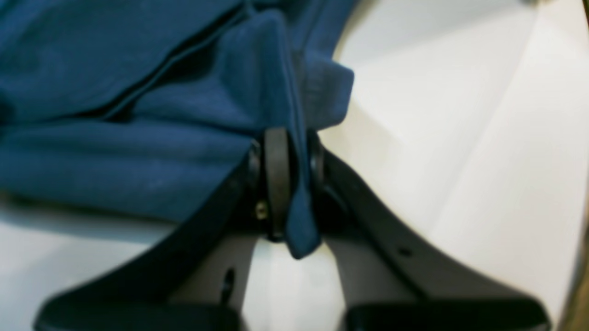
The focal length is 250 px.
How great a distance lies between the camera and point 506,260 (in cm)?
18.8

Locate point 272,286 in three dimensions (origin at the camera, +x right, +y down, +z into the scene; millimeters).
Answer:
(-15, 80, 166)

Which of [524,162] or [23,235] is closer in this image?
[23,235]

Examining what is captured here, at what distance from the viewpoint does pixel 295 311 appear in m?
0.169

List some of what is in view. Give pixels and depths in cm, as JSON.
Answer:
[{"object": "T-shirt", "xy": [115, 115], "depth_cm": 13.3}]

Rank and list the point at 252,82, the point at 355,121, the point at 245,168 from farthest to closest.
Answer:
the point at 355,121 > the point at 252,82 > the point at 245,168

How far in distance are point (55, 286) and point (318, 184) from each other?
17.7 centimetres

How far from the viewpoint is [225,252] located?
6.6 centimetres

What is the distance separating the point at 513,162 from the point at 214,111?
0.696 feet

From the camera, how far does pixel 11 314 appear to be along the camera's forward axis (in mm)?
147

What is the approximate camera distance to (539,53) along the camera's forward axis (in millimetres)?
183

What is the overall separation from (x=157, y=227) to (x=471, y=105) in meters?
0.222

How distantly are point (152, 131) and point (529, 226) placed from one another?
267 millimetres

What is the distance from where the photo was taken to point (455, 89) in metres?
0.176

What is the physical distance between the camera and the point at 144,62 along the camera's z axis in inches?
5.25

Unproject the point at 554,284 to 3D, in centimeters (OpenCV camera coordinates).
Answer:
(20.5, 9.4, 19.5)

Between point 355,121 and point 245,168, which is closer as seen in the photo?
point 245,168

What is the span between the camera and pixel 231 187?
8.2 centimetres
